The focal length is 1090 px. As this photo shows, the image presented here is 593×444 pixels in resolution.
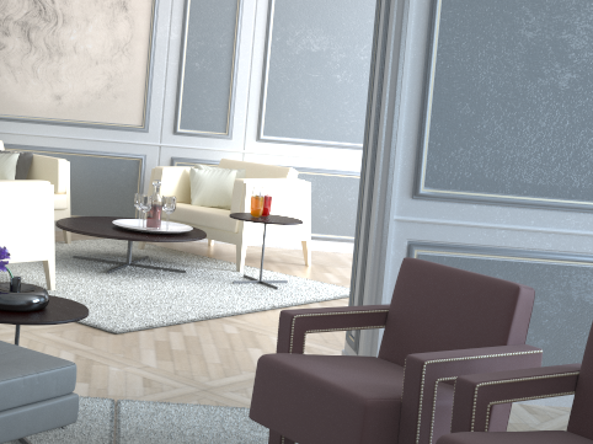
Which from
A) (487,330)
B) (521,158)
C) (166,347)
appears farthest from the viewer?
(166,347)

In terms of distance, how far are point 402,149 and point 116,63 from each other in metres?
3.82

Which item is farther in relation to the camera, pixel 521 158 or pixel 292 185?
pixel 292 185

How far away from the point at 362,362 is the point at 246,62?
15.4ft

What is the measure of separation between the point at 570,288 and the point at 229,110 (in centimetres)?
380

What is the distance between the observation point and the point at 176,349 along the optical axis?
4.52 m

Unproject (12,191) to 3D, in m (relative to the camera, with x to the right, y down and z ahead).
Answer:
(-1.36, -0.14, 5.14)

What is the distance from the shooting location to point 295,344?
3.16 meters

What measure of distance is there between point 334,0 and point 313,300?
104 inches

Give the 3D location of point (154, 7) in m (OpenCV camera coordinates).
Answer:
(-0.98, -1.48, 7.42)

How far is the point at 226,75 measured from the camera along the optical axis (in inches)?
298

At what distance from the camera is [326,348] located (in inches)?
190

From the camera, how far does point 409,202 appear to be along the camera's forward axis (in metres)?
4.12

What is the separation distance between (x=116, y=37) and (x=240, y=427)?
4.45 meters

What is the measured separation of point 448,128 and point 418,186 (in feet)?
0.79

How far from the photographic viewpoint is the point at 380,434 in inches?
109

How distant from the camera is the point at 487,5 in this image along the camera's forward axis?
407 cm

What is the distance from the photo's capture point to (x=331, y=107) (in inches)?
304

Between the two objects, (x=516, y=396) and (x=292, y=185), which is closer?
(x=516, y=396)

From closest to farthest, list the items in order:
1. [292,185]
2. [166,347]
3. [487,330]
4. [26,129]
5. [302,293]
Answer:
[487,330] < [166,347] < [302,293] < [292,185] < [26,129]

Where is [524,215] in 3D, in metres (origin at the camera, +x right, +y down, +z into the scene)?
(0.84, -0.03, 4.19)

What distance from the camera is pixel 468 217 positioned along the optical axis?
13.6ft

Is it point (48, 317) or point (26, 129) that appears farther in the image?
point (26, 129)
